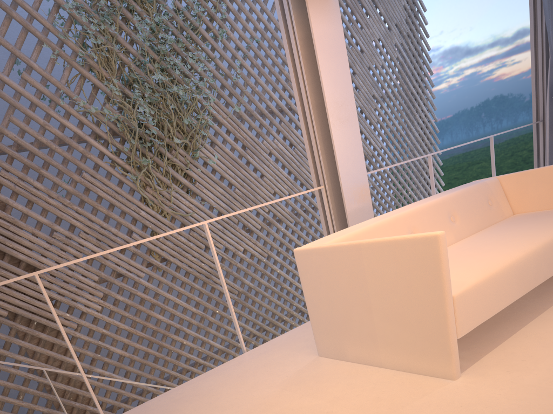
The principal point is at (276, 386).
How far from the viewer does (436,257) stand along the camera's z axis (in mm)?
960

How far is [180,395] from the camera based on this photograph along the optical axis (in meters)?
1.46

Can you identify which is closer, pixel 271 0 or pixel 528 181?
pixel 528 181

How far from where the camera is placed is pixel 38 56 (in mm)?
2373

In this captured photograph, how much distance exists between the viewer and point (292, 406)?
1.17m

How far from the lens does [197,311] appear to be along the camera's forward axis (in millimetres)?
3152

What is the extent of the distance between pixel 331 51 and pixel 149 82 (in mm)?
1652

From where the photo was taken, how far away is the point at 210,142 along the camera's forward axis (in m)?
3.10

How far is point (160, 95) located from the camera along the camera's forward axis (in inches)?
109

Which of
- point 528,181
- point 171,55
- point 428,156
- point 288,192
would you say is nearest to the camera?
point 528,181

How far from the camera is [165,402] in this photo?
1432 millimetres

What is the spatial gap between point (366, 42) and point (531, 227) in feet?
12.2

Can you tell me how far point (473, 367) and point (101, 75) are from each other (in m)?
2.71

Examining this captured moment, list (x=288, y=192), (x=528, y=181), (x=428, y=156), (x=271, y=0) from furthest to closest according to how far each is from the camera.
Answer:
(x=271, y=0)
(x=288, y=192)
(x=428, y=156)
(x=528, y=181)

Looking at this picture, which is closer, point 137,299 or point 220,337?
point 220,337

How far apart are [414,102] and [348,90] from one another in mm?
3655

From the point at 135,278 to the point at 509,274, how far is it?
7.50 ft

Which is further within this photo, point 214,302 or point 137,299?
point 214,302

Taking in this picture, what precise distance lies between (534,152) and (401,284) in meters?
2.49

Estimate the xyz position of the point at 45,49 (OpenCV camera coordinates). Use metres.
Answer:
(-1.84, -2.67, 3.53)

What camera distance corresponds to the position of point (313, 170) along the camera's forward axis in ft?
5.87

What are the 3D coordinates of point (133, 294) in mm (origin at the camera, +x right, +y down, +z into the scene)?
(-926, -590, 2882)

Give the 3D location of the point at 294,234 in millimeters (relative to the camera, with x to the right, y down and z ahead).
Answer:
(149, -1282, 3764)
